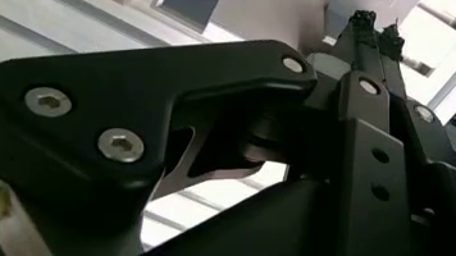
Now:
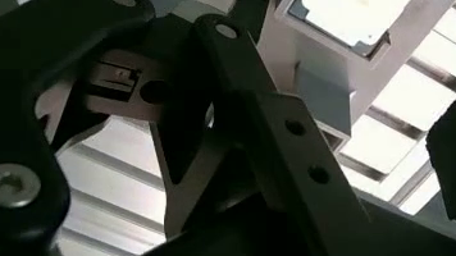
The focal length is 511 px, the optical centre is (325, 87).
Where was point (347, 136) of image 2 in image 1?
hidden
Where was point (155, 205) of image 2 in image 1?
hidden
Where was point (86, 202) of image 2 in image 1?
hidden
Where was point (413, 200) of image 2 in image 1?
hidden
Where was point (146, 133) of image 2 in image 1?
hidden
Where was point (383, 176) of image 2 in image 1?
hidden
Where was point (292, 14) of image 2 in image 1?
out of view
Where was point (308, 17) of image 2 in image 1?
out of view
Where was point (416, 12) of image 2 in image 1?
out of view
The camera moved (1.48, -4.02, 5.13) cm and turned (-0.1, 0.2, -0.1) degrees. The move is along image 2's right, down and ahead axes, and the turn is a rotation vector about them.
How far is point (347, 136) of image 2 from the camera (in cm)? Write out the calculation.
Match in image 1: hidden, so can't triangulate
Depth by eye ≈ 24.8 cm
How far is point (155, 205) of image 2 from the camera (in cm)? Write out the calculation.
Match in image 1: hidden, so can't triangulate
Depth by eye ≈ 34.0 cm
